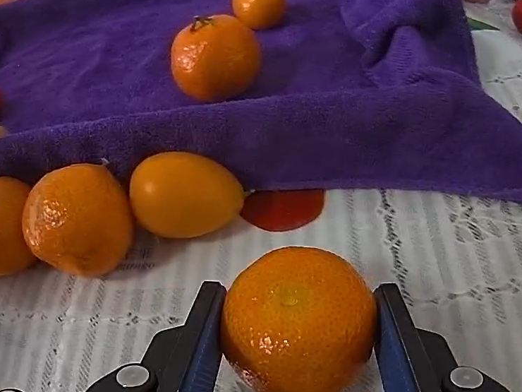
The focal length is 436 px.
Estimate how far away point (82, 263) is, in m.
0.133
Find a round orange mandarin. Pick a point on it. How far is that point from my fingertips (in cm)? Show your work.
Where the fingertips would meet: pixel (302, 304), depth ≈ 12.9 cm
Round orange mandarin: pixel (297, 322), depth ≈ 9.6 cm
Ahead = object depth - fingertip depth = 9.6 - 12.9 = -3.3 cm
Right of the fingertips ≈ -0.2 cm
Down from the fingertips ≈ -0.5 cm
Distance = sqrt(ahead^2 + right^2 + down^2) = sqrt((-3.3)^2 + (-0.2)^2 + (-0.5)^2) = 3.3 cm
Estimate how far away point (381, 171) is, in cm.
16.5
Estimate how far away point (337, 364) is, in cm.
9.5
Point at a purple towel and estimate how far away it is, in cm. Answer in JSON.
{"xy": [95, 64], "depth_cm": 25.1}
